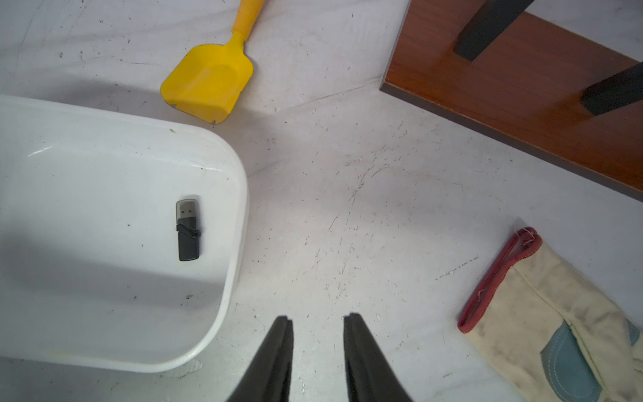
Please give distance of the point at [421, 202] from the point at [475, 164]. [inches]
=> Measured point to point, the point at [421, 202] and the point at [475, 164] are 3.1 inches apart.
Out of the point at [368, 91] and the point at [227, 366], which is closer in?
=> Of the point at [368, 91] and the point at [227, 366], nearest the camera position is the point at [227, 366].
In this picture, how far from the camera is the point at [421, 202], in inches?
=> The camera is separated from the point at [421, 202] by 10.0 inches.
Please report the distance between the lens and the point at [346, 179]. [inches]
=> Along the camera's viewing axis, the point at [346, 179] is 9.8 inches out.
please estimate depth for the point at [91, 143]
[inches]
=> The range from the camera to the point at [91, 143] is 8.8 inches.
